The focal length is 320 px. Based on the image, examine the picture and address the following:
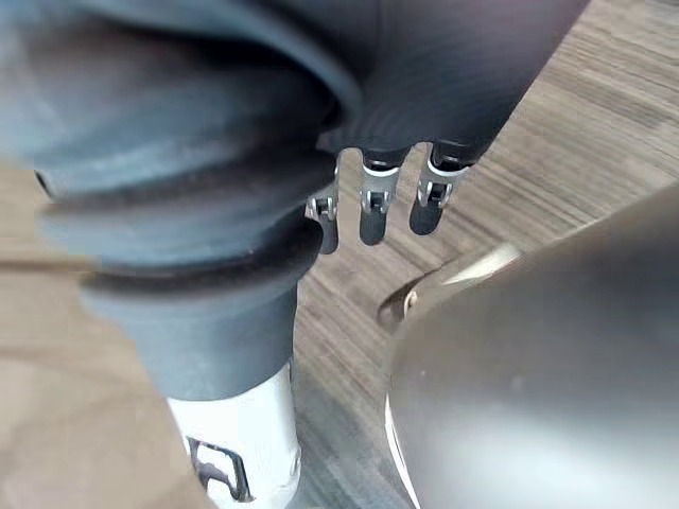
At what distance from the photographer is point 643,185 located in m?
0.47

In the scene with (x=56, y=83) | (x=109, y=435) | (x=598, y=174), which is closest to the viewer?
(x=56, y=83)

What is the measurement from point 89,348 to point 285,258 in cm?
46.0

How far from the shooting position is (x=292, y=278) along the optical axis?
0.07 metres

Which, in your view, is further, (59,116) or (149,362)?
(149,362)

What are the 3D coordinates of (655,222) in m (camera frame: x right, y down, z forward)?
(0.065, -0.009, 0.063)

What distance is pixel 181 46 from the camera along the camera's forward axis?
0.04 meters

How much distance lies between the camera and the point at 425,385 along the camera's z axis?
89mm

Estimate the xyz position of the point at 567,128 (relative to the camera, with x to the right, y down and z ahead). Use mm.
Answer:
(379, -225, 512)

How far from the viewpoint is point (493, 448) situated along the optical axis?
2.65 inches

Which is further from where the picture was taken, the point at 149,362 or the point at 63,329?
the point at 63,329

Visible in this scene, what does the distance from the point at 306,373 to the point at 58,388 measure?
374 mm

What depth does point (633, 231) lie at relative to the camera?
0.215 feet

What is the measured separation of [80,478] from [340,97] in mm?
385

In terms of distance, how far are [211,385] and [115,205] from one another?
39mm

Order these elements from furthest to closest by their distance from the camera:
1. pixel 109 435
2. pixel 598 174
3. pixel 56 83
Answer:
pixel 598 174
pixel 109 435
pixel 56 83

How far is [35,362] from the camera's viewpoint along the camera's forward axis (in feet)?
1.12

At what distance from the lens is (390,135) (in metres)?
0.08

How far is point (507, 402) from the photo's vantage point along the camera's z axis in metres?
0.07

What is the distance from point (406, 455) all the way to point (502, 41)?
10.4 cm

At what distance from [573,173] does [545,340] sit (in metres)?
0.57

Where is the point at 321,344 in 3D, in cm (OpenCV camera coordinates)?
(-2.0, 14.6, 60.8)

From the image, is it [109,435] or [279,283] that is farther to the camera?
[109,435]
